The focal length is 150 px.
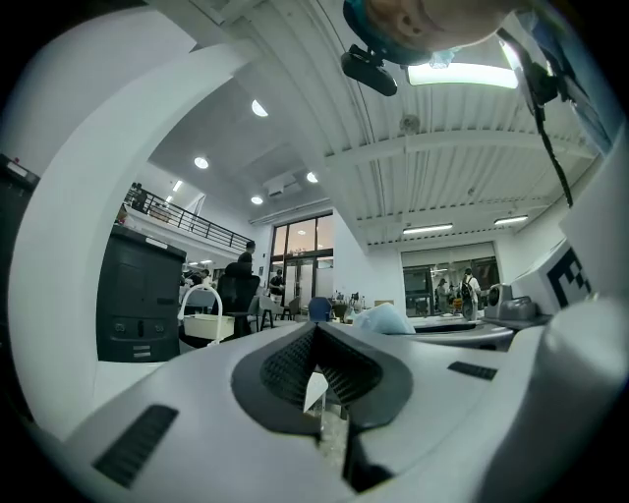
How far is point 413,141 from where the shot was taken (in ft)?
4.085

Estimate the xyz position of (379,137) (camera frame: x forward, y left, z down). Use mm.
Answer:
(1400, -770, -1327)

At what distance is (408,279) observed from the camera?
431.9cm

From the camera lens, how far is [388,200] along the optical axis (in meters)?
2.539

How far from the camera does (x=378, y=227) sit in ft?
10.792

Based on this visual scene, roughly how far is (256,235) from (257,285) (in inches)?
252.34

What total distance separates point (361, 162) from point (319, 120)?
0.697 m

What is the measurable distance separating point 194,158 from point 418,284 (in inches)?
346.76

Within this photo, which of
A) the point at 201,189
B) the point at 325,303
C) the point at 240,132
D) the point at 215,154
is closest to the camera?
the point at 325,303

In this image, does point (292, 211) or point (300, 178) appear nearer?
point (300, 178)

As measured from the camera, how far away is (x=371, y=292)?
4.459 m

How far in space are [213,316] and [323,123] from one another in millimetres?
2134

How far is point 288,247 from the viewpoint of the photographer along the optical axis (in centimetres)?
676.6

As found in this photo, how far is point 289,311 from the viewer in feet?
6.961

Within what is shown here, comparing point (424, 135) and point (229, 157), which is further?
point (229, 157)

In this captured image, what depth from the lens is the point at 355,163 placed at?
1.663 meters

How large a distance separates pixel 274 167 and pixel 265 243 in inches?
136.46

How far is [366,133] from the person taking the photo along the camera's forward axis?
1378mm

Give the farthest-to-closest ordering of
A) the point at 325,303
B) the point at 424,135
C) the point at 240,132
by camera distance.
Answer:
the point at 240,132, the point at 325,303, the point at 424,135

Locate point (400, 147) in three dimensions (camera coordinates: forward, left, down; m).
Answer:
(1.335, -0.975, -1.158)

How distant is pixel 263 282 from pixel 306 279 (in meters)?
1.947

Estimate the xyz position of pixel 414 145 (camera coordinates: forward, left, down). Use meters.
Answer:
(1.245, -1.102, -1.152)

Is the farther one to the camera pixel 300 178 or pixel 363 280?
pixel 300 178
